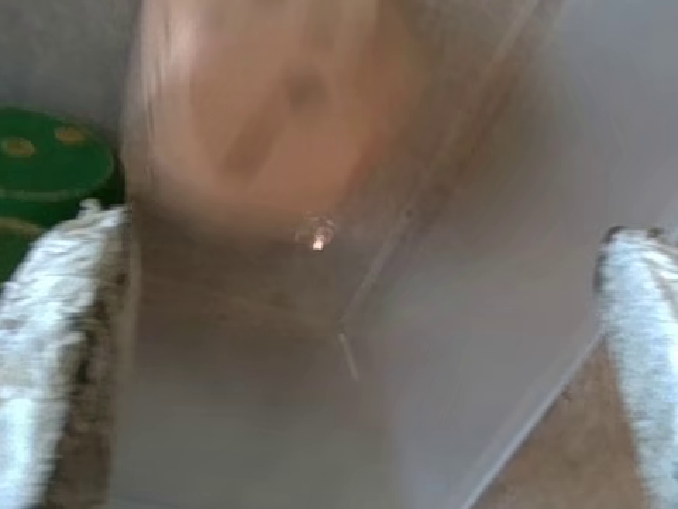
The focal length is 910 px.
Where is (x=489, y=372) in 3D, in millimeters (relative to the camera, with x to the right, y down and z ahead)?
(39, 31, 240)

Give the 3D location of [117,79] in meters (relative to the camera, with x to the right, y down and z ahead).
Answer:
(-0.061, -0.047, 0.247)

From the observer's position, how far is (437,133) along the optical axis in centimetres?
27.6

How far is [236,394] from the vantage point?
0.269 metres

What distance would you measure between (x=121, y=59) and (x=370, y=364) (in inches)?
4.79

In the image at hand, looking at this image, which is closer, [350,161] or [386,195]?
[350,161]

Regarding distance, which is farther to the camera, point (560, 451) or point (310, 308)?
point (560, 451)

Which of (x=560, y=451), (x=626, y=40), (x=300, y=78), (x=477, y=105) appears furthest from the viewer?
(x=560, y=451)

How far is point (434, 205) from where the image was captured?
0.934 feet

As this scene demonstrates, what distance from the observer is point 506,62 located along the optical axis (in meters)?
0.268

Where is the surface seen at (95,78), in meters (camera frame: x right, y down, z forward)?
(-0.067, -0.048, 0.246)

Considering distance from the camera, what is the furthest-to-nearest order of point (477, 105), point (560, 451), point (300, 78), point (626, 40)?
1. point (560, 451)
2. point (477, 105)
3. point (626, 40)
4. point (300, 78)

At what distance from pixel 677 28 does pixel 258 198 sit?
105mm

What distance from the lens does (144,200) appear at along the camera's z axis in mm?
266

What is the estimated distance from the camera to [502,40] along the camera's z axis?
266mm

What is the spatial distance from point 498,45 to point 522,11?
11mm

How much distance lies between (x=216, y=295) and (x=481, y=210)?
0.088 metres

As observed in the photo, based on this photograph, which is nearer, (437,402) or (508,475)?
(437,402)

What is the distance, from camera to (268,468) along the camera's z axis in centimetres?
25.0

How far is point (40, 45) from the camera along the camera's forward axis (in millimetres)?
238

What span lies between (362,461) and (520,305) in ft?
0.224

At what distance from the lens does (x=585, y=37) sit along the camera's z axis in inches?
9.79

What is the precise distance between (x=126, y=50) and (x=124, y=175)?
1.42 inches
